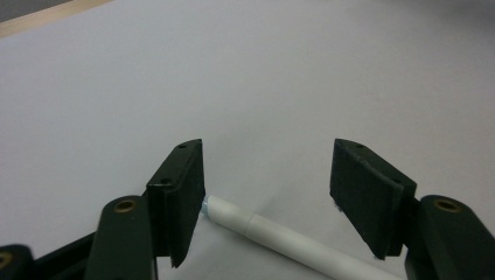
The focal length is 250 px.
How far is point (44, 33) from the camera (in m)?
0.272
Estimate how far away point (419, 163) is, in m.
0.164
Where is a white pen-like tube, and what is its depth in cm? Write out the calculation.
Pixel: (322, 258)
Edges: (293, 258), (303, 236)
Size in pixels = √((303 - 293)² + (258 - 236)²) = 24 px
Physical size ≈ 1.2 cm
Distance from the camera = focal length × physical size / size in pixels = 250 × 1.2 / 24 = 12.5 cm
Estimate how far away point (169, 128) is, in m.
0.187
